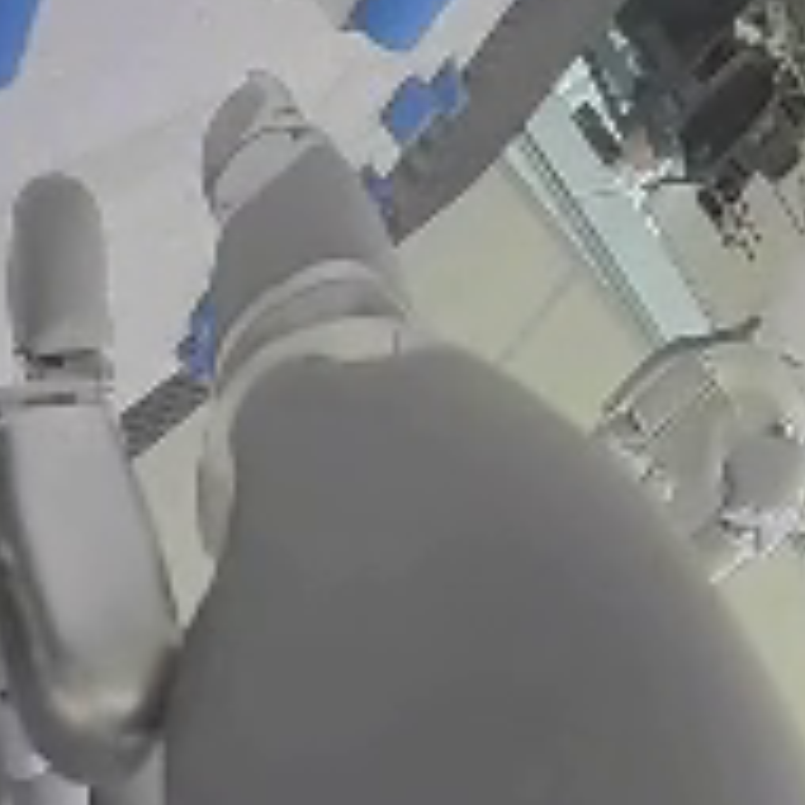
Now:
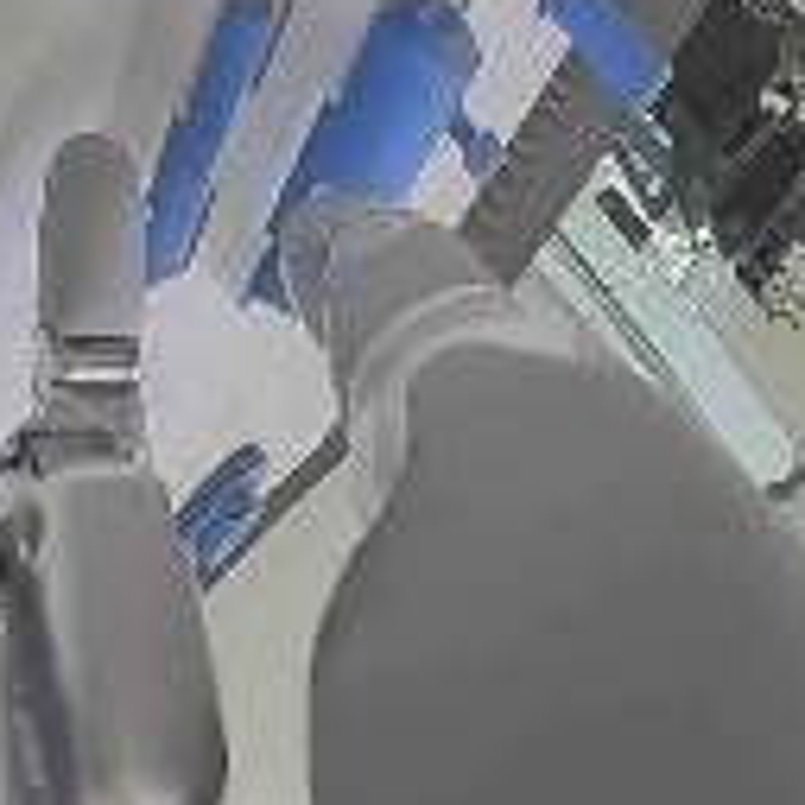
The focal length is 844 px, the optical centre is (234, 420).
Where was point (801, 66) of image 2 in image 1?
[777, 3]
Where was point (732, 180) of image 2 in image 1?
[701, 104]
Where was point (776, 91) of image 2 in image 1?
[750, 22]
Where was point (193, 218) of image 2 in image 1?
out of view
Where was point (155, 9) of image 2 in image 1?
out of view
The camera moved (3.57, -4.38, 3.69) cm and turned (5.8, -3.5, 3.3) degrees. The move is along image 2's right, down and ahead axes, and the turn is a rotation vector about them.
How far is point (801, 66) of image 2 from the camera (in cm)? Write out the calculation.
Match in image 1: (777, 3)
Lens distortion: too large to triangulate
Depth by eye ≈ 140.7 cm
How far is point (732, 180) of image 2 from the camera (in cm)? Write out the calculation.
Match in image 1: (701, 104)
Lens distortion: too large to triangulate
Depth by eye ≈ 160.1 cm
